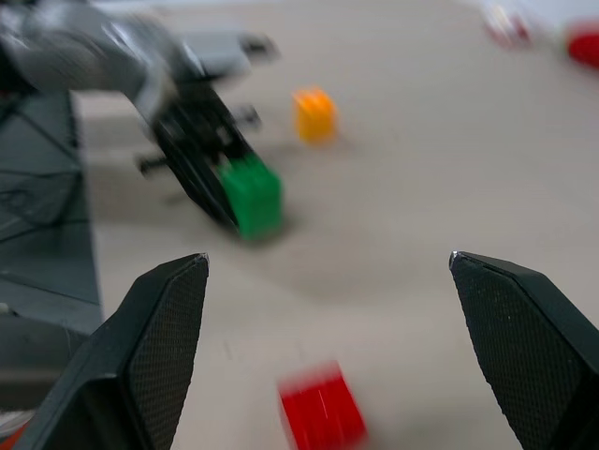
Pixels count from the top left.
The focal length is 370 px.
* **foreground pick, the surface at (257, 257) vs the surface at (485, 341):** The surface at (485, 341).
* **3D distance between the surface at (231, 152) and the surface at (177, 398):** 24.1 cm.
* **the surface at (481, 357) vs the surface at (231, 152) farther:** The surface at (231, 152).
* **the surface at (525, 350) z-depth:** 7.0 cm.
* **camera range to the surface at (220, 211):** 26.8 cm.
